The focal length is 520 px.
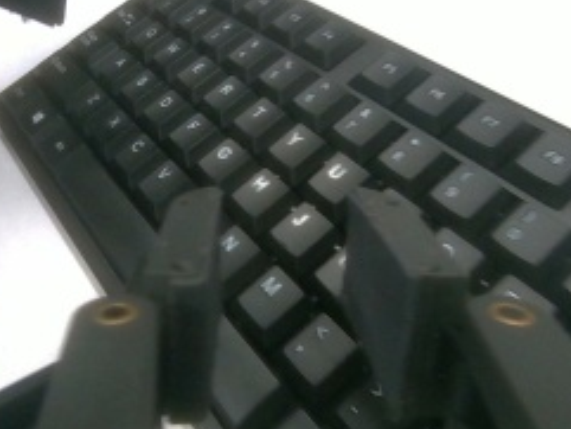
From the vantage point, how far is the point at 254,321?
0.134 metres

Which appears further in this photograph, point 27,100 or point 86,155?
point 27,100

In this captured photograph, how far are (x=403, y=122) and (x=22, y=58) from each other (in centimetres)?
21.0

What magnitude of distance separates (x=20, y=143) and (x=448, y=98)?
0.163 metres

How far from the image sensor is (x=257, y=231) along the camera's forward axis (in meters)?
0.151

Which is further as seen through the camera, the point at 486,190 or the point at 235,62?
the point at 235,62

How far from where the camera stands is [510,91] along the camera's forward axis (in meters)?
0.186

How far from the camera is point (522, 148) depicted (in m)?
0.146

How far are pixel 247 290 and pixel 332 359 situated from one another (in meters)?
0.029

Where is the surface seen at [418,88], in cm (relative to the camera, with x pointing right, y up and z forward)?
(4.1, 3.9, 16.3)

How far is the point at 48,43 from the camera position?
0.858 feet

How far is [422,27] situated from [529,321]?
0.171 meters

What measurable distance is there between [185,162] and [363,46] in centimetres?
7.5

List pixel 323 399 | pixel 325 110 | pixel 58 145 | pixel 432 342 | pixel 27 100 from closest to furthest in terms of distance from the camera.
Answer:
pixel 432 342
pixel 323 399
pixel 325 110
pixel 58 145
pixel 27 100

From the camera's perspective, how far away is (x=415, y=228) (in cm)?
8.6

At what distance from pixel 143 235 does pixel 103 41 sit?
10.9 centimetres

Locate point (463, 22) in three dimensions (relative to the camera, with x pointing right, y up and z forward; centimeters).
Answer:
(7.0, 7.7, 20.9)

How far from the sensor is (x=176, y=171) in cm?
16.7

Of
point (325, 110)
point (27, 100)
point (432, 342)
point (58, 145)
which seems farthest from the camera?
point (27, 100)

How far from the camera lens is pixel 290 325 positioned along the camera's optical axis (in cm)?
13.3

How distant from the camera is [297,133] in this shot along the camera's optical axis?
164 mm

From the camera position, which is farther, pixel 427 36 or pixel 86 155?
pixel 427 36

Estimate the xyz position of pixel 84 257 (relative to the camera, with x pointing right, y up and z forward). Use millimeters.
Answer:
(-66, -14, 164)
